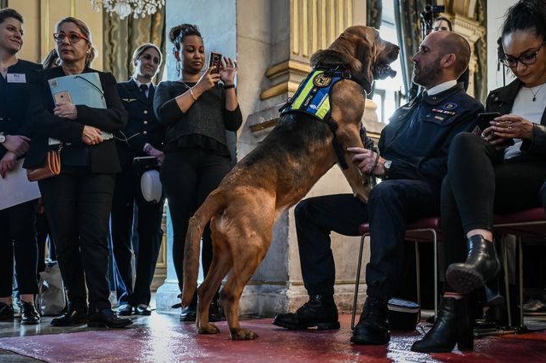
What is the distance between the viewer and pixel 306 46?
394 cm

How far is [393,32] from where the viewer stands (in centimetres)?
995

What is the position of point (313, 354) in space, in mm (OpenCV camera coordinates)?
(134, 580, 2056)

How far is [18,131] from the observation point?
3.58 metres

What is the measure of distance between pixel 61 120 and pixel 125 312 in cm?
124

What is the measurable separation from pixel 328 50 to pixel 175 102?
88 centimetres

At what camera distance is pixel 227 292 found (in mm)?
2510

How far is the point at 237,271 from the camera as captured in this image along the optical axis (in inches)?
97.6

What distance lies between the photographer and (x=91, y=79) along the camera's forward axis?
3204mm

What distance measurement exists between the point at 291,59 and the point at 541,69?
1798 millimetres

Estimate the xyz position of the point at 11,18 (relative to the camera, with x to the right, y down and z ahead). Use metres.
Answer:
(-1.53, -0.96, 3.60)

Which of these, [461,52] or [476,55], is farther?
[476,55]

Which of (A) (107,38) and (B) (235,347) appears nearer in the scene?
(B) (235,347)

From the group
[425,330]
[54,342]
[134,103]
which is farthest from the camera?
[134,103]

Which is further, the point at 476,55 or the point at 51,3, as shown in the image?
the point at 476,55

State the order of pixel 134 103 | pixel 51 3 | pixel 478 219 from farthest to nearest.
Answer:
pixel 51 3, pixel 134 103, pixel 478 219

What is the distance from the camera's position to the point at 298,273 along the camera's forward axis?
363cm

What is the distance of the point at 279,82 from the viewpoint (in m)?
3.87

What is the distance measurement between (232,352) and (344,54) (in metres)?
1.62

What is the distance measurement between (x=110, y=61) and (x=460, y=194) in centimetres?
645

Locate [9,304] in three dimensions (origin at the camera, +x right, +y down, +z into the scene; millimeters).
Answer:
(-1508, 705, 3532)

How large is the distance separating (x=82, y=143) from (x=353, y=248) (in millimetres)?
1751

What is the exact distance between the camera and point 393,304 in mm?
2829
